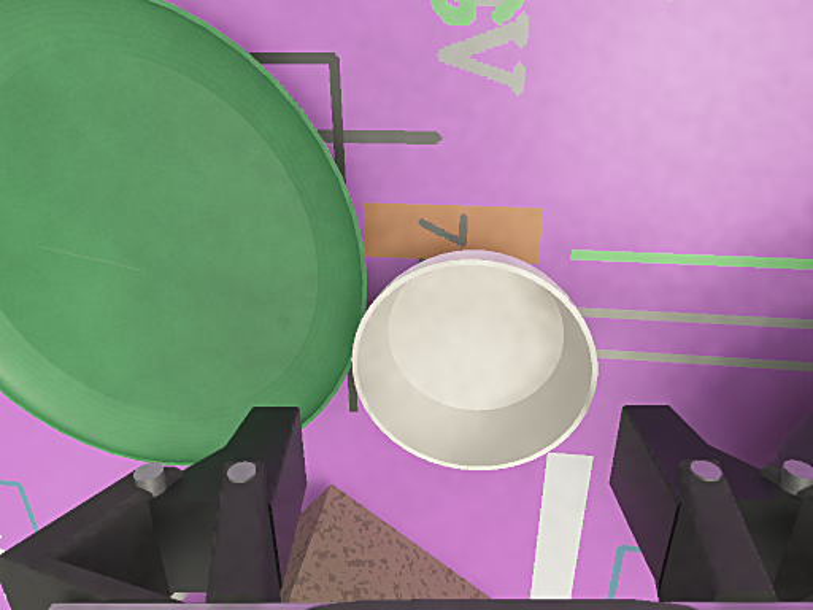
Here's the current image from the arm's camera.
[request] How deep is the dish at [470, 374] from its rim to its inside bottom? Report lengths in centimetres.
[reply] 2 cm
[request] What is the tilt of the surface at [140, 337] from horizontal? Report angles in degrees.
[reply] 0°
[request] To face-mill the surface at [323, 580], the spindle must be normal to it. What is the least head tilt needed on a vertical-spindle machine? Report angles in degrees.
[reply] 90°
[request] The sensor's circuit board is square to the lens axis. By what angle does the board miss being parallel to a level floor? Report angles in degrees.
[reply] 26°
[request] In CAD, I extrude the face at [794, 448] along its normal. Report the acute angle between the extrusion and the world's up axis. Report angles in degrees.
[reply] 69°
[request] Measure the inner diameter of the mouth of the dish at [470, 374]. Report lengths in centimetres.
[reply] 6 cm
